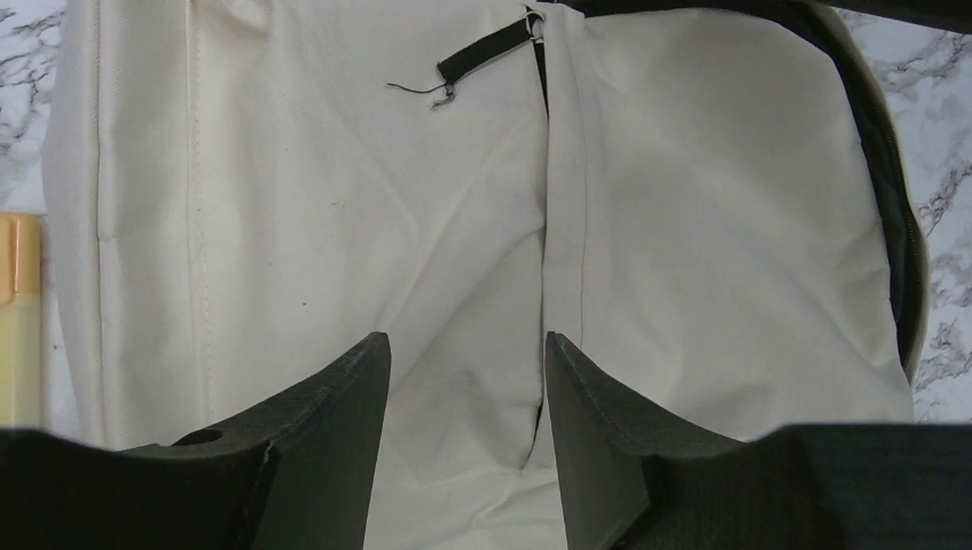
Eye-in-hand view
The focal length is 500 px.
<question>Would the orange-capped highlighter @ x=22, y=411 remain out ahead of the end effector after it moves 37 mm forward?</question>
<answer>No</answer>
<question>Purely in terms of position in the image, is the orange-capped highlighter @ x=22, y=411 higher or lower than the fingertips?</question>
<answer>Lower</answer>
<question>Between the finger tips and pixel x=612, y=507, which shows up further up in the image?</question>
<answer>The finger tips</answer>
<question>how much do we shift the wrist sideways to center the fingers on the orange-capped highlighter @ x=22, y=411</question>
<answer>Left by 21.8 cm</answer>
